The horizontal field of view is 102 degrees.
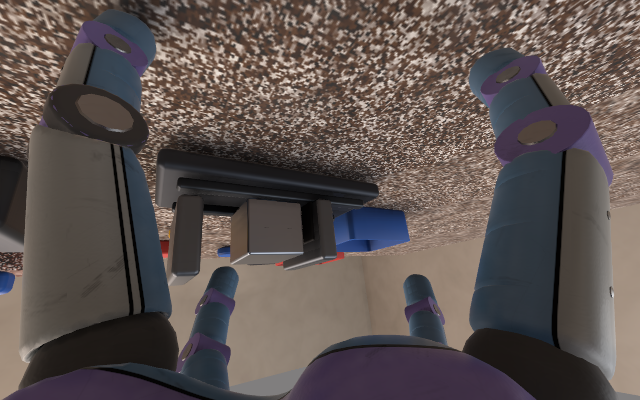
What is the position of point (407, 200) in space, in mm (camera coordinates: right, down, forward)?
(137, 1, 411)

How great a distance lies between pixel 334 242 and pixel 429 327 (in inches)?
4.26

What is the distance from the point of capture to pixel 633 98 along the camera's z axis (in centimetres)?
21.0

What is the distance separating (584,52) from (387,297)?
367.4 centimetres

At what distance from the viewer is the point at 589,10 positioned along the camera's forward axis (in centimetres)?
13.4

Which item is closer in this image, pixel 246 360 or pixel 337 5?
pixel 337 5

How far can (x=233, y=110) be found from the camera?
180mm

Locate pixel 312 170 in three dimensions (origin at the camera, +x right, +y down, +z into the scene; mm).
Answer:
(-8, -31, 279)

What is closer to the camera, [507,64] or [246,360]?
[507,64]

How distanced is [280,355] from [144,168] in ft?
10.654

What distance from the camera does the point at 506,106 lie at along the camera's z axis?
0.089 m

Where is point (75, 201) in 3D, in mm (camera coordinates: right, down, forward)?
(-51, 0, 54)

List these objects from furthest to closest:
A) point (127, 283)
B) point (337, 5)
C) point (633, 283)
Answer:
point (633, 283) → point (337, 5) → point (127, 283)

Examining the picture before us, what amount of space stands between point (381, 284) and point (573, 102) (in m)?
3.664

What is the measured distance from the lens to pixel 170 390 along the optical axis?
0.140ft

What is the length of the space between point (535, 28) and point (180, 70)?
194 millimetres

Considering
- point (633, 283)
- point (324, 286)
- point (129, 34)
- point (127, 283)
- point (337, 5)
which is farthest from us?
point (324, 286)

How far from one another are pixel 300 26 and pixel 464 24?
3.32 inches

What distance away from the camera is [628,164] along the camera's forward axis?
0.352 metres

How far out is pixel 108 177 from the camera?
2.38 inches

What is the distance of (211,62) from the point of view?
142mm

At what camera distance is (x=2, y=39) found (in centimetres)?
12.0

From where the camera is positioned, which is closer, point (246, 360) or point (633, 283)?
point (633, 283)
